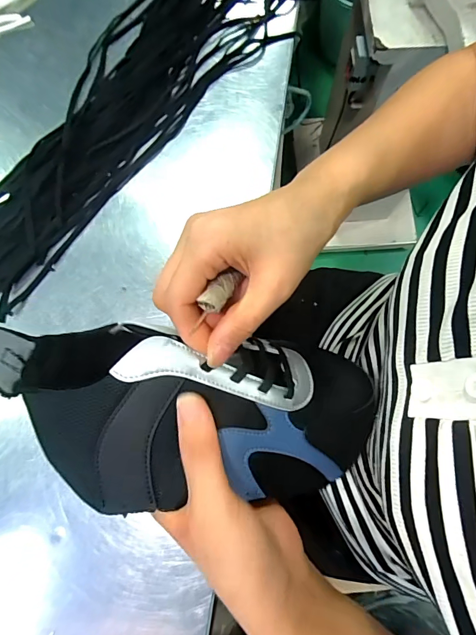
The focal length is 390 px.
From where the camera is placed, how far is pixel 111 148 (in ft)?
1.352

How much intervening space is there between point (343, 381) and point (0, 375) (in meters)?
0.219

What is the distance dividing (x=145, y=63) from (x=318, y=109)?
1099 mm

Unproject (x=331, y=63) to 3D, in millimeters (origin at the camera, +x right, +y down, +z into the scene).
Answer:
(311, -840, 1237)

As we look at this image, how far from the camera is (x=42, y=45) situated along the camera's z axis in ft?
1.483

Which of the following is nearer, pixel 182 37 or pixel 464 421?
pixel 464 421

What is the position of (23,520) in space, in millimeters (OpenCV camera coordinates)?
(-190, 181, 366)

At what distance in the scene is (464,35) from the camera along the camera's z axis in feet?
1.727

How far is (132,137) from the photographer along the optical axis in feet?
1.356

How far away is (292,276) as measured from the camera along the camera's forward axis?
0.704ft

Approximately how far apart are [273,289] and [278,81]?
0.334 metres

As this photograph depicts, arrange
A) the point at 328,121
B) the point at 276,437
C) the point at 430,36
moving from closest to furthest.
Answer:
1. the point at 276,437
2. the point at 430,36
3. the point at 328,121

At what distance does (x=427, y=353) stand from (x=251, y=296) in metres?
0.099

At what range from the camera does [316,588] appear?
0.755 ft

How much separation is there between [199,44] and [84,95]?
5.54 inches

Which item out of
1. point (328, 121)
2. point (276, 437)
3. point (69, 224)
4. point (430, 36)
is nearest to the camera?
point (276, 437)

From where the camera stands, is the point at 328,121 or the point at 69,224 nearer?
the point at 69,224

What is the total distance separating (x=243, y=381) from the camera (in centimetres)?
24.1

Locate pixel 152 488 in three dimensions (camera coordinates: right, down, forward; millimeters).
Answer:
(-46, 95, 222)

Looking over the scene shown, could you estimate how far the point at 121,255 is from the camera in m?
0.403

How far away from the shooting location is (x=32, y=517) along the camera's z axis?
0.366 m

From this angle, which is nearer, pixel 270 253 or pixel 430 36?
pixel 270 253

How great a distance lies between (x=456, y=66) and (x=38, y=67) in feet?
1.431
